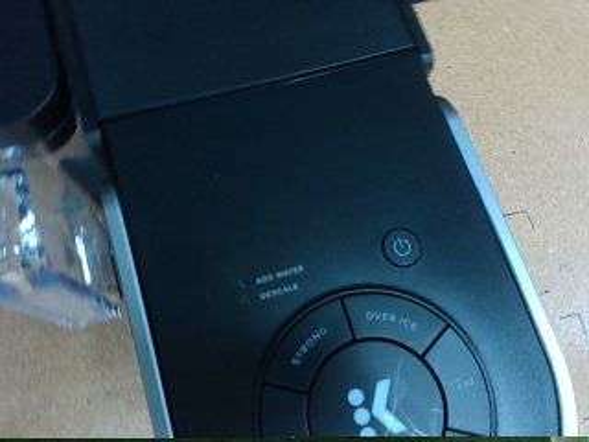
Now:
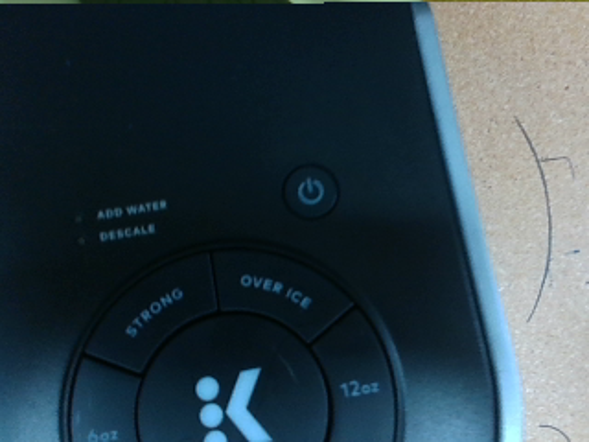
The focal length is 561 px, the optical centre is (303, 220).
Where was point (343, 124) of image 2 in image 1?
[415, 199]
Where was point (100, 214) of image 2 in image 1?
[258, 280]
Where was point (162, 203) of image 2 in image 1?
[300, 267]
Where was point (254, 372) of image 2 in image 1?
[387, 381]
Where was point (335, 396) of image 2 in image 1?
[446, 391]
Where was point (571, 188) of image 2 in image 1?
[532, 237]
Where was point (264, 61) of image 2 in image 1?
[353, 161]
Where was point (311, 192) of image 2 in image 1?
[403, 247]
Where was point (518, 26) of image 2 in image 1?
[466, 106]
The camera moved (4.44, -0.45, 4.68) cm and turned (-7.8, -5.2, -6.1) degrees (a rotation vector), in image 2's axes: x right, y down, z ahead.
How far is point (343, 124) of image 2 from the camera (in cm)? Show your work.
In image 1: (415, 199)
Lens distortion: small
Corrected for the turn = (415, 199) rotated by (7.8, 5.2, 6.1) degrees = (477, 136)
Shift in x = 477 − 343 = 134 px
Pixels from centre = 477 − 303 = 174 px
Depth = (focal length × move right − pixels from centre × move ahead) ÷ shift = (561 × 4.44 − 174 × 4.68) ÷ 134 = (2490.84 − 814.32) ÷ 134 = 1676.52 ÷ 134 = 12.5 cm
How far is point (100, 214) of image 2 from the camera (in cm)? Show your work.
In image 1: (258, 280)
Lens distortion: small
Corrected for the turn = (258, 280) rotated by (7.8, 5.2, 6.1) degrees = (307, 201)
Shift in x = 307 − 100 = 207 px
Pixels from centre = 307 − 303 = 4 px
Depth = (focal length × move right − pixels from centre × move ahead) ÷ shift = (561 × 4.44 − 4 × 4.68) ÷ 207 = (2490.84 − 18.72) ÷ 207 = 2472.12 ÷ 207 = 11.9 cm
